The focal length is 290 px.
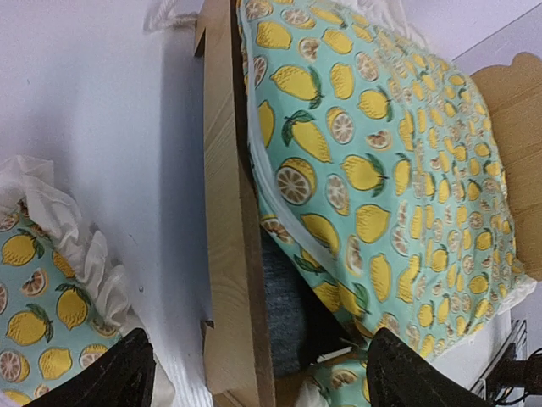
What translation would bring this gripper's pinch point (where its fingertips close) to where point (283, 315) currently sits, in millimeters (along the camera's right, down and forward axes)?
(12, 17, 70)

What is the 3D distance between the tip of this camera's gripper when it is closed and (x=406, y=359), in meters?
0.049

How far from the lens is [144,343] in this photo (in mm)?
88

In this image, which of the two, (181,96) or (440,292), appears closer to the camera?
(440,292)

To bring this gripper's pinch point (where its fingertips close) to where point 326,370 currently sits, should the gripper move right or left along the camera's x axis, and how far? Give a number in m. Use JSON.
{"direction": "right", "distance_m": 0.036}

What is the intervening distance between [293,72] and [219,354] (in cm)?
17.2

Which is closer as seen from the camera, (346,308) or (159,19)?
(346,308)

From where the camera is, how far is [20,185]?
148 millimetres

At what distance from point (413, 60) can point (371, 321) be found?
0.263 meters

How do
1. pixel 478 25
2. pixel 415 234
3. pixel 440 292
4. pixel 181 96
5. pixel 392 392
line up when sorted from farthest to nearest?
pixel 478 25
pixel 181 96
pixel 440 292
pixel 415 234
pixel 392 392

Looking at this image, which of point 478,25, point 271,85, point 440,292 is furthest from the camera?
point 478,25

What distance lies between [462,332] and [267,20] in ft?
1.013

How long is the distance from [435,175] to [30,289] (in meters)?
0.301

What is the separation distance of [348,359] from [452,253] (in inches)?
5.90

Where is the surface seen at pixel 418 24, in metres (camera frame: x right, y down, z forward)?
(0.351, -0.396, 0.509)

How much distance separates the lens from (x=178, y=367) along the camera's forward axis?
0.649 ft

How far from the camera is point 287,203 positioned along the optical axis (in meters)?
0.130

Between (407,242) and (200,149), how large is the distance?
19.1 centimetres

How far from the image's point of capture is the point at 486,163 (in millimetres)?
286

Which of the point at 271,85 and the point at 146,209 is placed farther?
the point at 146,209

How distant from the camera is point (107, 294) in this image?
0.535 feet

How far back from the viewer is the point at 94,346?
0.133 metres

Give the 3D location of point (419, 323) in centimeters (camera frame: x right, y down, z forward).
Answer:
(12.0, 9.6, 18.7)

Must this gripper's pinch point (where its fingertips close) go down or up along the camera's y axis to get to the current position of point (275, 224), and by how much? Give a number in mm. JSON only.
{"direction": "up", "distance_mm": 41}

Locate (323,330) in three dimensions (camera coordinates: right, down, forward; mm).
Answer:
(38, 84, 170)

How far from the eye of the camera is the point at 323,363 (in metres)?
0.151

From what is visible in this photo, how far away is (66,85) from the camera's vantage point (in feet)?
0.702
